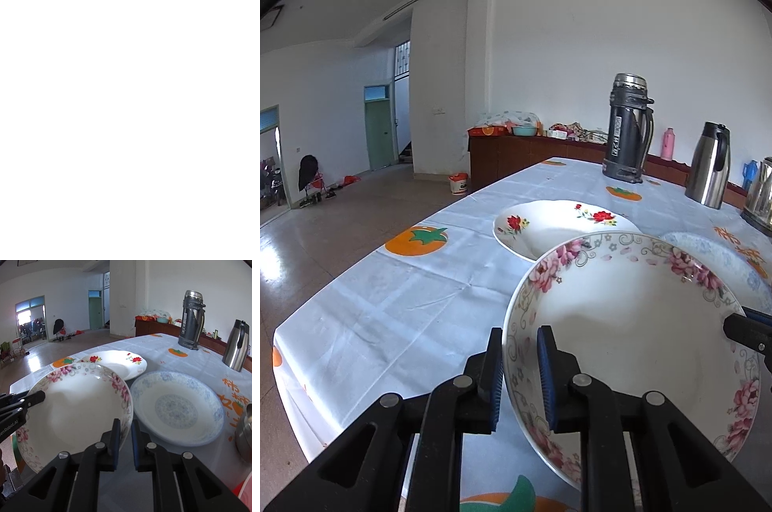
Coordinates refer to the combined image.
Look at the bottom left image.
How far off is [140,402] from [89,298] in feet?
21.33

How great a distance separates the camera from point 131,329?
130.55 inches

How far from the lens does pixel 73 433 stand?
0.14m

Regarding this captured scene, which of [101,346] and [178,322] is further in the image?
[178,322]

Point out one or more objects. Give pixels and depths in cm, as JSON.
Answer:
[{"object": "blue-patterned plate", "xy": [178, 407], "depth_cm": 20.0}]

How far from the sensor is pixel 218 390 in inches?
9.97

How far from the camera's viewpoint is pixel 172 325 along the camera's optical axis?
6.711 feet

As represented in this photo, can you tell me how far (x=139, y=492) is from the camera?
0.307ft

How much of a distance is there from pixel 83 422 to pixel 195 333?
24.84 inches

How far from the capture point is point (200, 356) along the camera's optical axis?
1.538 ft

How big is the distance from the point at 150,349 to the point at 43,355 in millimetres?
3738

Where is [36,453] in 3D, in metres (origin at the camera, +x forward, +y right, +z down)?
(0.100, -0.115, 0.085)

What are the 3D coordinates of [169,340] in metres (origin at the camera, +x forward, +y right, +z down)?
(0.653, 0.268, -0.281)

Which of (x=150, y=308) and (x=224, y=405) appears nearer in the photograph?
(x=224, y=405)

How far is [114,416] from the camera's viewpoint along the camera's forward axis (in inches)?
5.68

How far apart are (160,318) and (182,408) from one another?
2710mm

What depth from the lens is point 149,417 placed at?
0.18 meters
